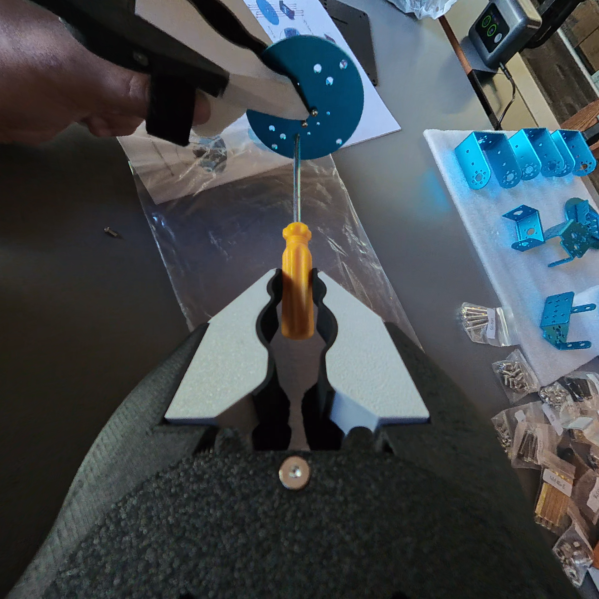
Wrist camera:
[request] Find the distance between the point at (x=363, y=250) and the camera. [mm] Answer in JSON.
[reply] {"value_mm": 235}
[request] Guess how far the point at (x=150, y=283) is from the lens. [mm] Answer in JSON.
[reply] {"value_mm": 174}
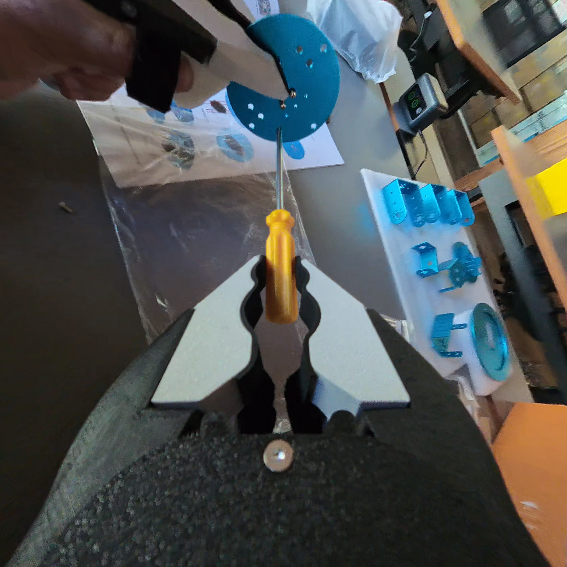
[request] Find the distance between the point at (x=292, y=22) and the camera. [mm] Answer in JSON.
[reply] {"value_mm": 143}
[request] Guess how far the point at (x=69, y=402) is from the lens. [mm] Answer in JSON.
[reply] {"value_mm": 141}
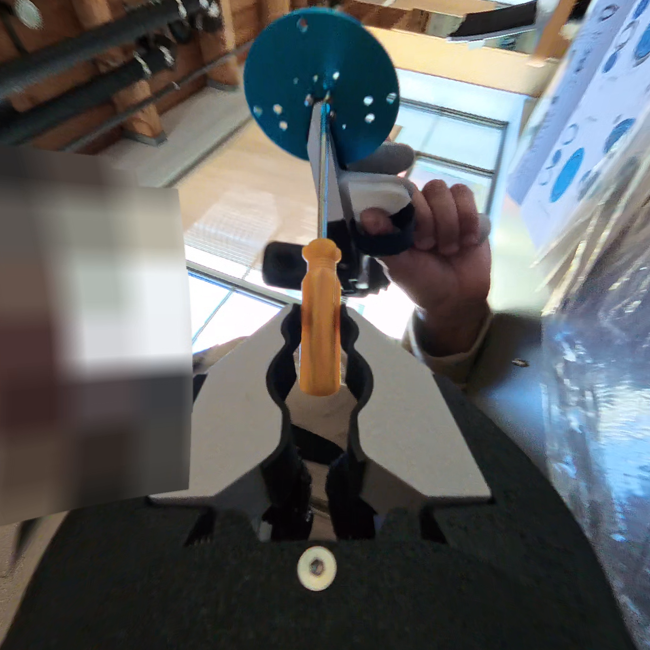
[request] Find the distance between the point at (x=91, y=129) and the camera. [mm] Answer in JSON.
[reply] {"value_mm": 2579}
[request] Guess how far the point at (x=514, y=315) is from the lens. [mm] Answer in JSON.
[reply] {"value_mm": 260}
